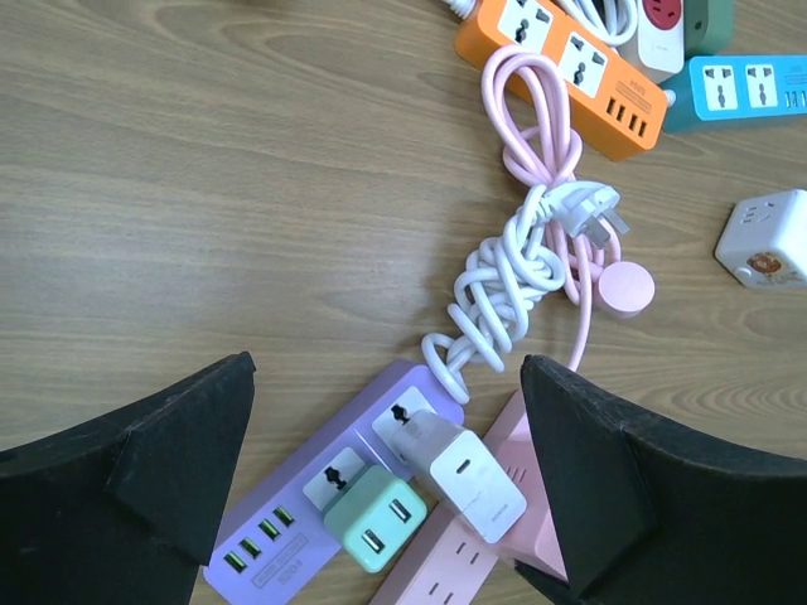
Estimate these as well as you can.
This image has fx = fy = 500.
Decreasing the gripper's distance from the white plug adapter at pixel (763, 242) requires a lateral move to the right.
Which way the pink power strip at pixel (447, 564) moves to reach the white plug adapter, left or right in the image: right.
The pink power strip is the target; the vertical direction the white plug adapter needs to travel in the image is down.
